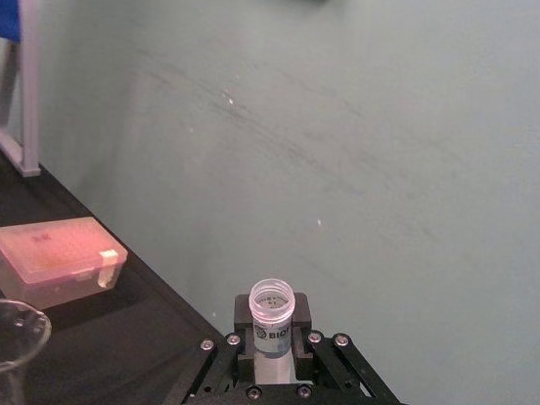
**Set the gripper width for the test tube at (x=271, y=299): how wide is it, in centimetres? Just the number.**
1.4

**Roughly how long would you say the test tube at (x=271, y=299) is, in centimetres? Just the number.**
2.9

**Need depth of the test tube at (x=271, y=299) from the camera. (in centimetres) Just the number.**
14.7

